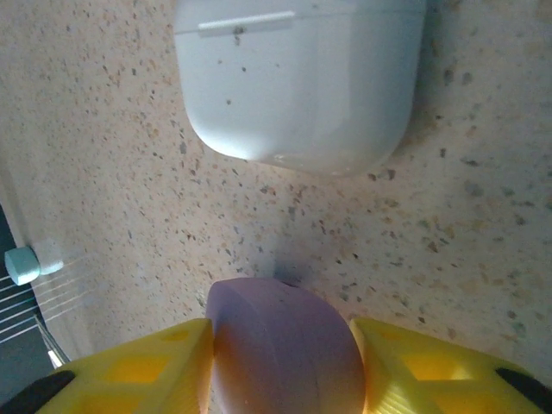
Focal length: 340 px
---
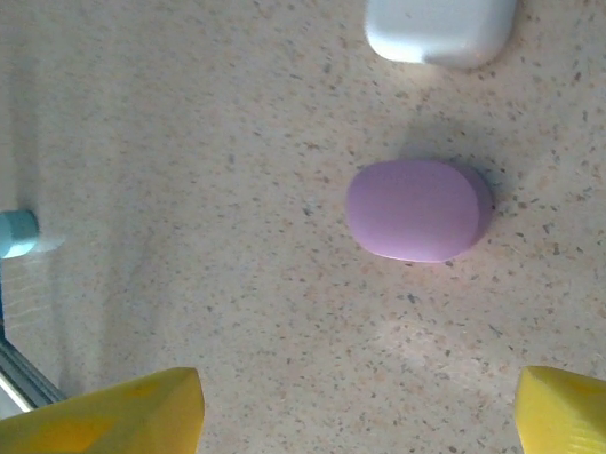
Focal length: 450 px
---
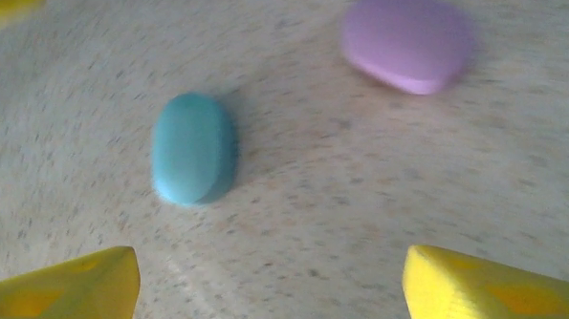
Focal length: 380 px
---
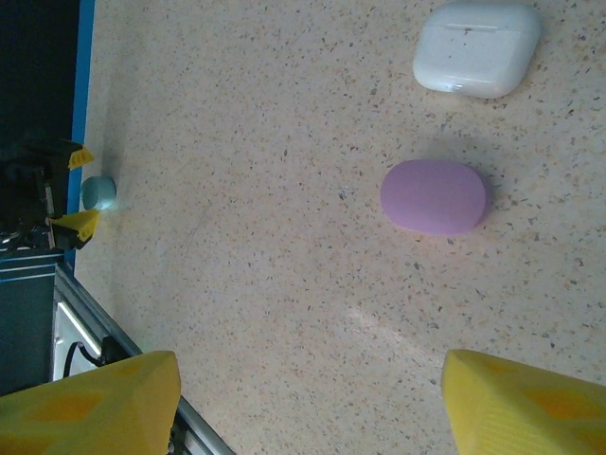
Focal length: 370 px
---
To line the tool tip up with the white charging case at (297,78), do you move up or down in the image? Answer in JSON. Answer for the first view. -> {"answer": "up"}
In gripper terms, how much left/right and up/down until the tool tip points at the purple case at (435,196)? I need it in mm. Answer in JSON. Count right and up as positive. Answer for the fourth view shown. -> {"right_mm": 69, "up_mm": 0}
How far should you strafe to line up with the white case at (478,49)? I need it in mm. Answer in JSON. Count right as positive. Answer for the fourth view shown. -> {"right_mm": 86}
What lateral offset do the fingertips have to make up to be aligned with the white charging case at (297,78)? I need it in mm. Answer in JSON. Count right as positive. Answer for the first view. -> {"right_mm": 2}
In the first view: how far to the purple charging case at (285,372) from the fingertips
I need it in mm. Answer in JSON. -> {"answer_mm": 19}
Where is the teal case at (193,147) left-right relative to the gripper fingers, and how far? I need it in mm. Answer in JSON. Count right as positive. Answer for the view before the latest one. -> {"right_mm": -37}
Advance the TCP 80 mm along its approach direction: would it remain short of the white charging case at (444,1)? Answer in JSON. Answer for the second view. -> {"answer": true}
